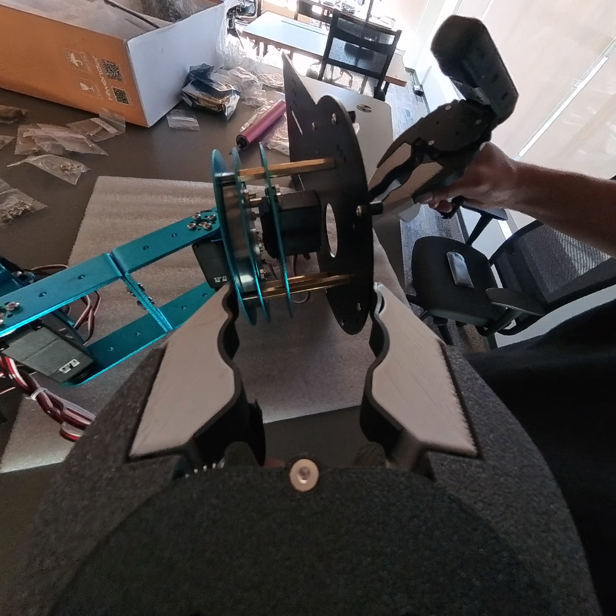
- the point at <567, 94> range from camera: 1666 mm.
- the point at <464, 183> range from camera: 304 mm.
- the point at <390, 485> range from camera: 50 mm.
- the point at <494, 351> range from camera: 330 mm.
